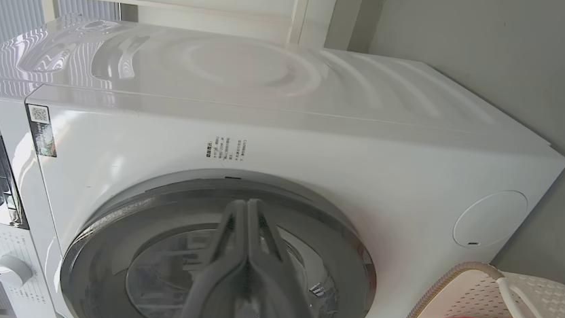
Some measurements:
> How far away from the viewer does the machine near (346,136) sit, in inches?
Approximately 16.1 inches.
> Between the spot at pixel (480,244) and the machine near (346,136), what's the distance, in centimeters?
Approximately 29.6 centimeters.
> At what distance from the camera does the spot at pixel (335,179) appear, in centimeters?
Approximately 43.5 centimeters.
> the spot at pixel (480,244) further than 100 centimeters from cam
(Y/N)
N.
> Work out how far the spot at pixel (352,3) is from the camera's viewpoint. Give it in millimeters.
Approximately 1128 millimeters.
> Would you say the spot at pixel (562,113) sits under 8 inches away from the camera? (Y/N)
N.
